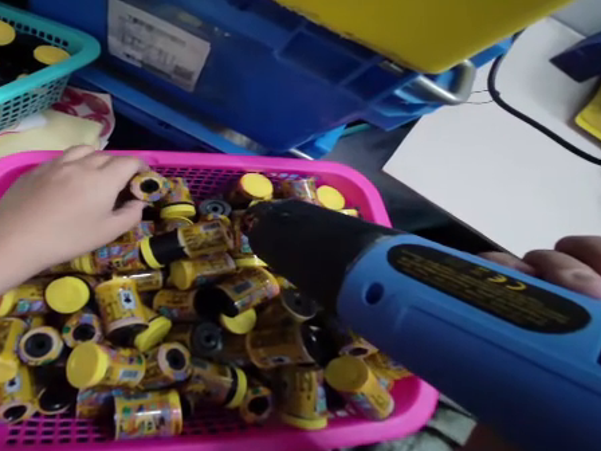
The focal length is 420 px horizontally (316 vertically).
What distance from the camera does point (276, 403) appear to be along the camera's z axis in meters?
0.361

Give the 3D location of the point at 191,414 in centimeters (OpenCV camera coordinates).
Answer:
(-8.2, 17.3, 34.5)

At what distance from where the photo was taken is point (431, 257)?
0.209 metres

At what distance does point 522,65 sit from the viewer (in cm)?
76.7

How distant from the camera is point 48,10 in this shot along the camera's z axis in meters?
0.324

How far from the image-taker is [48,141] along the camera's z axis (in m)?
0.374

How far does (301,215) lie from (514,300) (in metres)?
0.101

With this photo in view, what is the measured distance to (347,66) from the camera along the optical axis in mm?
270

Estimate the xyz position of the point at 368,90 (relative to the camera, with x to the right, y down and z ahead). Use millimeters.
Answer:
(46, -118, 289)

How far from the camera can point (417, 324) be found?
0.639 feet

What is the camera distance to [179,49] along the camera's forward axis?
1.060 feet

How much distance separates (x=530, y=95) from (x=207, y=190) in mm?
596

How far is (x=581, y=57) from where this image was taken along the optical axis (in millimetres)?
759

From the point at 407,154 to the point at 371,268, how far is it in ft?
4.510

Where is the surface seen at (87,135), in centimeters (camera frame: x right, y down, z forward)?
(-22.4, -12.1, 40.4)
